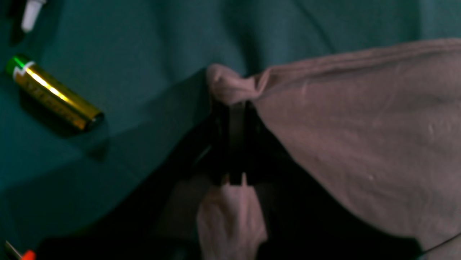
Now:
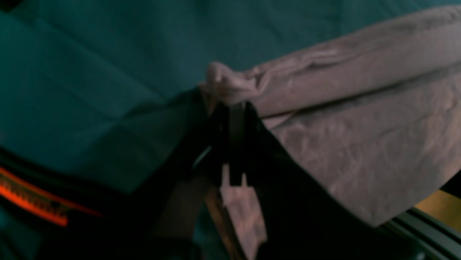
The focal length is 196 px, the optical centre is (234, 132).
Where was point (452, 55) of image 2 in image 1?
out of view
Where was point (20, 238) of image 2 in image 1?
out of view
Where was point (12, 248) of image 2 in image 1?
out of view
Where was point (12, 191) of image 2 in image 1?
out of view
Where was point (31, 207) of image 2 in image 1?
out of view
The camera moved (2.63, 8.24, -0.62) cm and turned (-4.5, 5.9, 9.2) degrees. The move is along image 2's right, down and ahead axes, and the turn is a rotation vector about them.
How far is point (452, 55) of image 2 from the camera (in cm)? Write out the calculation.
In image 1: out of view, so can't triangulate
Depth by eye ~ 17.8 cm
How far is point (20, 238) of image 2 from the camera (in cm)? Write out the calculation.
In image 1: out of view, so can't triangulate
Depth by eye ~ 13.5 cm
